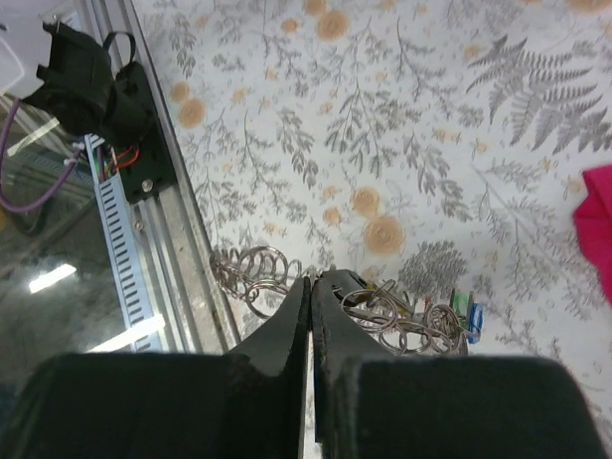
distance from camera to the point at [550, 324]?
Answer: The point at [550, 324] sits about 12.8 inches away.
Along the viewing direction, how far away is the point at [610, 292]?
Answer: Approximately 12.2 inches.
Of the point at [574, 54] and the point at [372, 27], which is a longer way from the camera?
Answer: My answer is the point at [372, 27].
